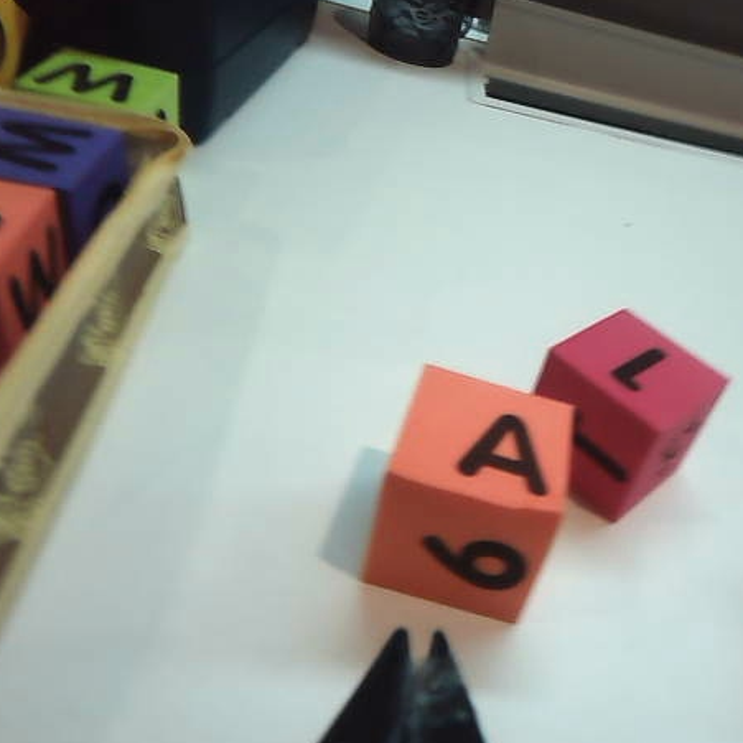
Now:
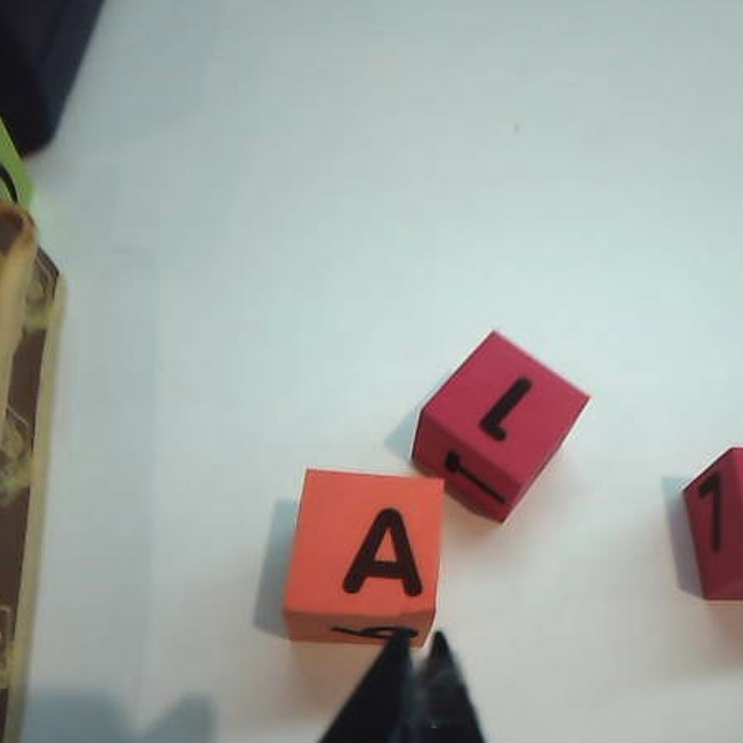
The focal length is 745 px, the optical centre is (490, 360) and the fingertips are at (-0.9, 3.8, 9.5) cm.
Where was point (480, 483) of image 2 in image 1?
[600, 457]
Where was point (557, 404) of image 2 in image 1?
[693, 377]
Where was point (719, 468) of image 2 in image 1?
out of view
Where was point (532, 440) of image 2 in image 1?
[668, 401]
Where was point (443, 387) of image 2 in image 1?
[572, 337]
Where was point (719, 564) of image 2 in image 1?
out of view
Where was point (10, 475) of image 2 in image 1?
[94, 341]
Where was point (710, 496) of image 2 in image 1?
out of view
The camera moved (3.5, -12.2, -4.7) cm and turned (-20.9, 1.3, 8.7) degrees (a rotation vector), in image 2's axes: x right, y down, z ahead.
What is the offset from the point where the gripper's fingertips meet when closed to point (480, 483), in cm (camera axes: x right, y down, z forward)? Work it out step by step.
Same point in image 1: (600, 457)
Lens distortion: small
Without the rotation = (600, 457) rotated by (20.9, -1.3, -8.7) degrees = (578, 165)
Shift in y = 165 - 483 = -318 px
Pixels from centre = 165 - 360 = -195 px
Depth = (focal length * move down - pixels from centre * move ahead) / shift = (745 * (-12.2) - (-195) * (-4.7)) / (-318) = (-9089 - 916.5) / (-318) = -10005.5 / (-318) = 31.5 cm
Right of the camera = (x - centre x) * depth / focal length = (480 - 490) * 31.5 / 745 = -0.4 cm
Down from the camera = (y - centre y) * depth / focal length = (483 - 360) * 31.5 / 745 = 5.2 cm
Offset = (right, down, depth) - fingertips = (-0.4, 5.2, 31.5) - (-0.9, 3.8, 9.5) = (0.5, 1.4, 22.0) cm
Between the fingers? no
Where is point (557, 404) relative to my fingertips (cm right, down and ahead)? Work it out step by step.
Same point in image 1: (693, 377)
Lens distortion: small
Without the rotation = (693, 377) rotated by (20.9, -1.3, -8.7) degrees = (667, 64)
Shift in y = 64 - 404 = -340 px
Pixels from centre = 64 - 360 = -296 px
Depth = (focal length * move down - pixels from centre * move ahead) / shift = (745 * (-12.2) - (-296) * (-4.7)) / (-340) = (-9089 - 1391.2) / (-340) = -10480.2 / (-340) = 30.8 cm
Right of the camera = (x - centre x) * depth / focal length = (557 - 490) * 30.8 / 745 = 2.8 cm
Down from the camera = (y - centre y) * depth / focal length = (404 - 360) * 30.8 / 745 = 1.8 cm
Offset = (right, down, depth) - fingertips = (2.8, 1.8, 30.8) - (-0.9, 3.8, 9.5) = (3.7, -2.0, 21.3) cm
Between the fingers? no
